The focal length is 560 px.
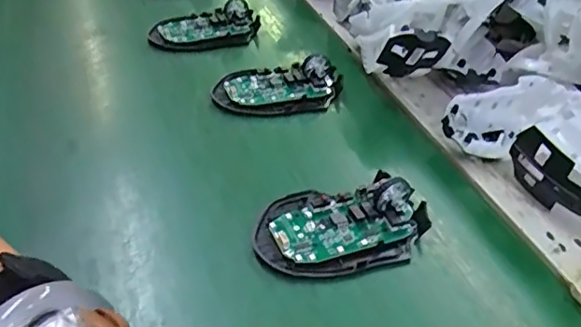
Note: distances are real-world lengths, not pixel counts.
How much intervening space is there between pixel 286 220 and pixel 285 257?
3.0 centimetres

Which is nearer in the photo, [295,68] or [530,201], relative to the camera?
[530,201]

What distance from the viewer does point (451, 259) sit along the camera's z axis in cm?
35.2

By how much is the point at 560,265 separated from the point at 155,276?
254 mm

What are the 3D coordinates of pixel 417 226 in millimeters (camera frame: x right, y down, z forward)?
(83, 41, 366)

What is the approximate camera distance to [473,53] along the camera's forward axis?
54.4 centimetres

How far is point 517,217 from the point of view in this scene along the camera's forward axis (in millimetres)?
389

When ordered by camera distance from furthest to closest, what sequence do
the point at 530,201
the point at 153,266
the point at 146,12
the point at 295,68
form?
1. the point at 146,12
2. the point at 295,68
3. the point at 530,201
4. the point at 153,266

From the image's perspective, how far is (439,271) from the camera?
0.347 m

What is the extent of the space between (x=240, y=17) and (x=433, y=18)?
0.192m

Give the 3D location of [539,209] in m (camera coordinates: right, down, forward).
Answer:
(0.177, 0.033, 0.396)

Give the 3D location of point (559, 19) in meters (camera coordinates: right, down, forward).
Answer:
(0.218, -0.117, 0.453)

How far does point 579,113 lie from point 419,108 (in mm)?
126

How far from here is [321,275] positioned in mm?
334

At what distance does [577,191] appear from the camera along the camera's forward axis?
1.198ft

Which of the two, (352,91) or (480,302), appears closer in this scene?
(480,302)

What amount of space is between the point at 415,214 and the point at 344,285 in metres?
0.076

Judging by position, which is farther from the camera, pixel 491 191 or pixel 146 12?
pixel 146 12

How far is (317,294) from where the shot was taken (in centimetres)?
32.9

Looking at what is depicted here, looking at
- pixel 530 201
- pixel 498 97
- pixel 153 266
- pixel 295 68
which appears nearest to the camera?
pixel 153 266

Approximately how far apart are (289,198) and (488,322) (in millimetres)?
145

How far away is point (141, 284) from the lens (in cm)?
31.8

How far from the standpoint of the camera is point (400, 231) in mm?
360
